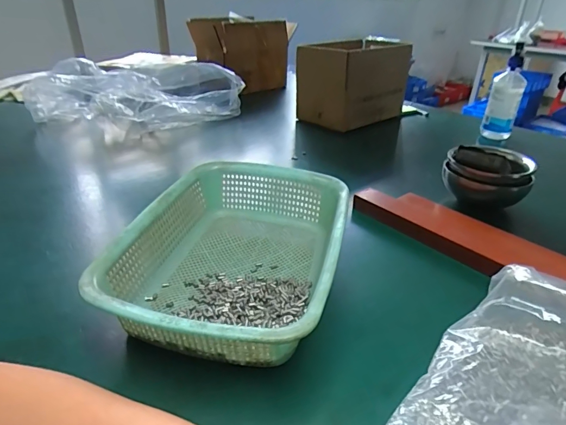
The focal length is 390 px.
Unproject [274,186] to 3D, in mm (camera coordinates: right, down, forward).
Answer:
(-13, -37, 555)

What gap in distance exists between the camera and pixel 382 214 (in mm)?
615

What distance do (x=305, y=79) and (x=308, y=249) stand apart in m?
0.65

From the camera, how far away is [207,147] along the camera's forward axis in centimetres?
102.3

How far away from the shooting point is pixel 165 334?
13.44 inches

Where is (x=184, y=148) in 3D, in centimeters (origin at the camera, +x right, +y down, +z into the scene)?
(-25.5, -16.7, 100.9)

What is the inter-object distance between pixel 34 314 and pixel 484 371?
0.45 m

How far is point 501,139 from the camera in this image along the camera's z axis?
37.82 inches

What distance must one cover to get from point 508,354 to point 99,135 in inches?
39.77

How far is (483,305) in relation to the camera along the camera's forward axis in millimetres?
384

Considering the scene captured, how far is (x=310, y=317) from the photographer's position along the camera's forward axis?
1.023 feet

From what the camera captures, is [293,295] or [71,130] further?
[71,130]

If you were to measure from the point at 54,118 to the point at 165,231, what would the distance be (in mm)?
794

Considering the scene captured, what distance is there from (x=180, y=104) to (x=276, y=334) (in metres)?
0.85

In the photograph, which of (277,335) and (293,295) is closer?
(277,335)

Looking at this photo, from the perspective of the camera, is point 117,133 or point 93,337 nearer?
point 93,337

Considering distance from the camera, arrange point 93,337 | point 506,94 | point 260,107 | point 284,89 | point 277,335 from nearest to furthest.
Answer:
point 277,335
point 93,337
point 506,94
point 260,107
point 284,89

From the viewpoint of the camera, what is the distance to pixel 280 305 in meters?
0.41

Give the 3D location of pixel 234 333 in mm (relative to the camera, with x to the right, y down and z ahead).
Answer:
(-36, 92, 295)

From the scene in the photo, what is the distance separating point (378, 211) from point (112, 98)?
76.7 cm

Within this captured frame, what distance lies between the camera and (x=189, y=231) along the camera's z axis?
0.51 metres

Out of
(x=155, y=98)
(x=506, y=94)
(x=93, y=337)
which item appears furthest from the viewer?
(x=155, y=98)

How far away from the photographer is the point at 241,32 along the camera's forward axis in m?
1.24
